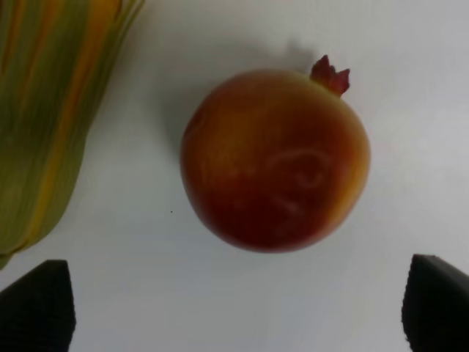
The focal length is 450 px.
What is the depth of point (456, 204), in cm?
23.3
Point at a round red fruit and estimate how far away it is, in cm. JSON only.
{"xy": [275, 159], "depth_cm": 15.5}
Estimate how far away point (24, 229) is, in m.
0.213
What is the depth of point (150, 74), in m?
0.223
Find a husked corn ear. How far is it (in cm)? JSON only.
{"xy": [50, 111], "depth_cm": 19.5}
